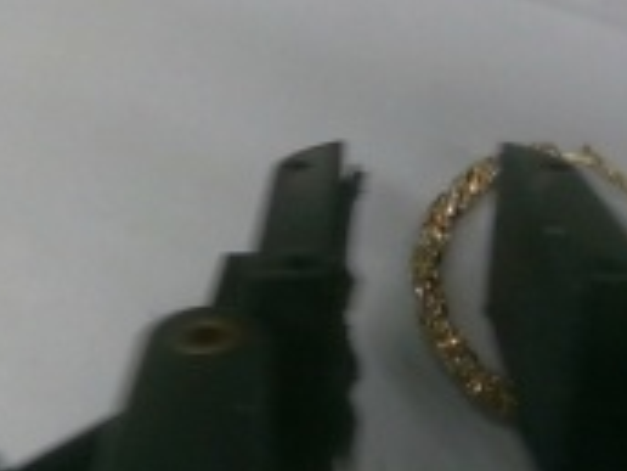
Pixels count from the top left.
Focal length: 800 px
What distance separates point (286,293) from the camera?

7.7 cm

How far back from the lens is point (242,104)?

14.1 cm

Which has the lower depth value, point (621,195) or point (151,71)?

Point (621,195)

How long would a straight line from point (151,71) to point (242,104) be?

1.9 cm

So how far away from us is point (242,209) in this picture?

13.3 cm

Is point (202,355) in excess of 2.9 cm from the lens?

Yep

